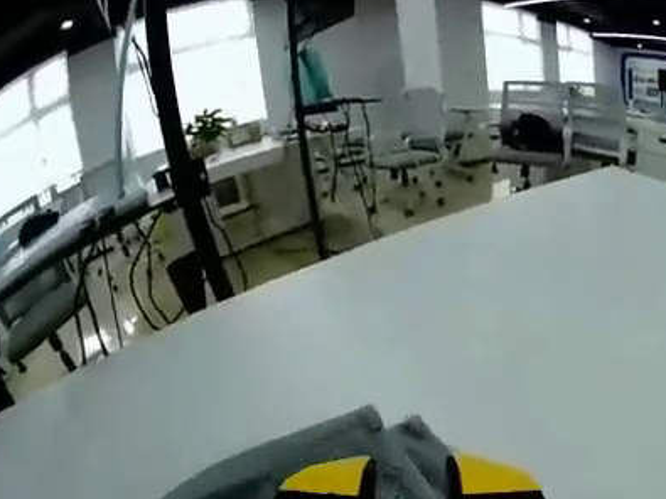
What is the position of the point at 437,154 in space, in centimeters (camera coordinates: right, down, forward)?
(81.3, -78.9, 272.7)

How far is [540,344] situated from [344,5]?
143.2cm

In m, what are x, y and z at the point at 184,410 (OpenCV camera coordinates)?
(-0.108, 0.105, 0.214)

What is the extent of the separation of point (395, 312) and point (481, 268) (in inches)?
3.91

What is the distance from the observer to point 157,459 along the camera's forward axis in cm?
17.7

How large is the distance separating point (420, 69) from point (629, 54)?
473.5 cm

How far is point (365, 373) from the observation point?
0.705 ft

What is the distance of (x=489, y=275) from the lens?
29.0 cm

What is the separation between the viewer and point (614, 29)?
4.095m

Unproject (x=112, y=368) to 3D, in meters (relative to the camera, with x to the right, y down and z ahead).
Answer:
(-0.217, 0.101, 0.279)

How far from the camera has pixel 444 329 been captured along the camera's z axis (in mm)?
238

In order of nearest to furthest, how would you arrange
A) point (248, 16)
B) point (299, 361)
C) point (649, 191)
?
point (299, 361), point (649, 191), point (248, 16)

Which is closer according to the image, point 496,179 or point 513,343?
point 513,343

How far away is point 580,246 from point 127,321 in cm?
256.1

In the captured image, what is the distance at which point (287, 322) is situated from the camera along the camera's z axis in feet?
0.944

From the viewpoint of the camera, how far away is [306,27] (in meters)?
1.401

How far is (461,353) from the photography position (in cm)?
21.2

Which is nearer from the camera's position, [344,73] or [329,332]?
[329,332]

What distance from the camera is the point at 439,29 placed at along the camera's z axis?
326.2 centimetres

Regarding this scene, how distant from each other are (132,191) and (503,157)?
2158 millimetres

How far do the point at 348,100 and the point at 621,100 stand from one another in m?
1.864

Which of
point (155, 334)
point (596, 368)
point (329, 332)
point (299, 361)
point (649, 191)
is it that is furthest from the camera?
point (649, 191)

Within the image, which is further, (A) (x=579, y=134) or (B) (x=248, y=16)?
(B) (x=248, y=16)
